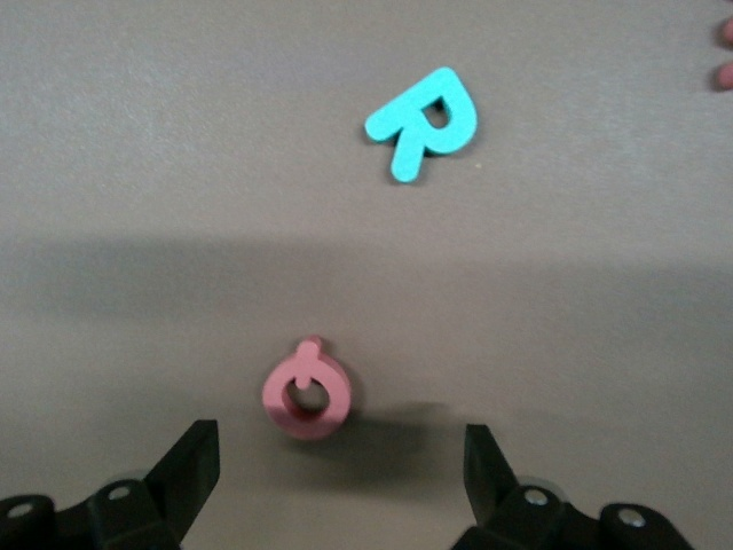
(1) Estimate how far from the lens the round pink letter at column 306, row 393 is. Measure in inches.
Solution: 6.8 inches
(2) Estimate how far from the lens the spot at pixel column 136, row 38 is. Measure in inches.
Solution: 6.1 inches
(3) Estimate how far from the lens the spot at pixel column 486, row 336 is. Measure in inches.
Solution: 6.4 inches
